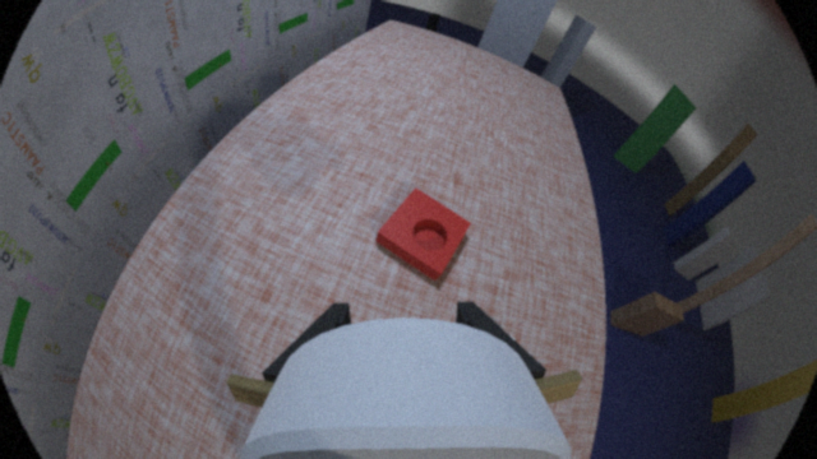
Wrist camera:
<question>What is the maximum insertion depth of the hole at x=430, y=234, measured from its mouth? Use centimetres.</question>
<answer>1.7</answer>
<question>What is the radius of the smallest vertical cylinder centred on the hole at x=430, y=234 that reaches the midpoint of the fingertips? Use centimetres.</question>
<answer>15.9</answer>
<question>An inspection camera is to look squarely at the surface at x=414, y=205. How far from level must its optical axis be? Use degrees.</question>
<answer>90</answer>
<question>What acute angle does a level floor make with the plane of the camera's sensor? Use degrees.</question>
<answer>33</answer>
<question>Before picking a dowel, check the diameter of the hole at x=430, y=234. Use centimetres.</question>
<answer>4.8</answer>
